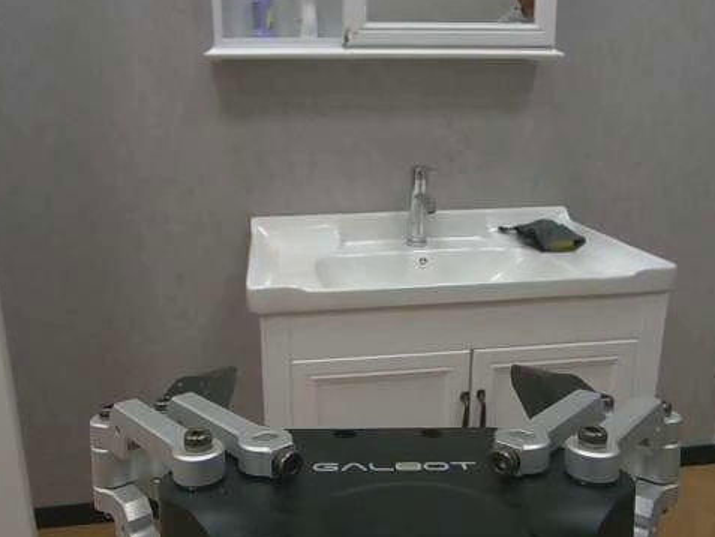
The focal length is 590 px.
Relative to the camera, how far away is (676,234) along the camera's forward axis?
161.9 centimetres

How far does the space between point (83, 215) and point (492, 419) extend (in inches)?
40.02

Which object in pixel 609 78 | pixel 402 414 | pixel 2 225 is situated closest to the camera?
pixel 402 414

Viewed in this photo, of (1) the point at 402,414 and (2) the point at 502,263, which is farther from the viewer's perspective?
(2) the point at 502,263

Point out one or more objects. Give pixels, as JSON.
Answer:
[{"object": "washbasin", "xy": [297, 272]}]

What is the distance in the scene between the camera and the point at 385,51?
1259 mm

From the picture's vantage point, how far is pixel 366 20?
1240 millimetres

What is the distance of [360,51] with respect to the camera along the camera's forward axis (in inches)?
49.07

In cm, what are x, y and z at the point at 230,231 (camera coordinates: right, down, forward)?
(-31.0, -9.0, 143.1)

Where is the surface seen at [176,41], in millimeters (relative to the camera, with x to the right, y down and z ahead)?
(-407, -510, 1290)

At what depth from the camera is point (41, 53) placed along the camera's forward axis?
1256 mm

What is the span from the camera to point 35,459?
1500 millimetres

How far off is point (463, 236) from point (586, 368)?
47.2 cm

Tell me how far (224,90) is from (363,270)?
20.64 inches

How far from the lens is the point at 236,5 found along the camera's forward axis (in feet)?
4.209

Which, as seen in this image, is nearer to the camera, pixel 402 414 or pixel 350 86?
pixel 402 414

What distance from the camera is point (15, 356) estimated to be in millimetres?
1407

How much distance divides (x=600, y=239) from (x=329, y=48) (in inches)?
28.99
